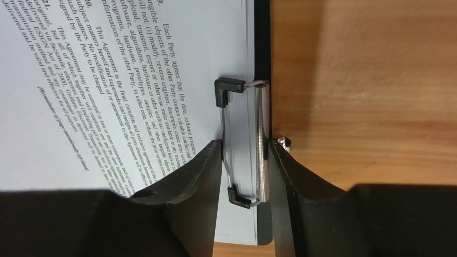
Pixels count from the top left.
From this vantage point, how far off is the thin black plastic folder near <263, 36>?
I'd estimate 4.6 inches.
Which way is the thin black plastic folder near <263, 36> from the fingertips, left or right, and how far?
I'd say 0.4 inches to the right.
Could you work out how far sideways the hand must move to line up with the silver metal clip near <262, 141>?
About 0.4 inches to the right, I think.
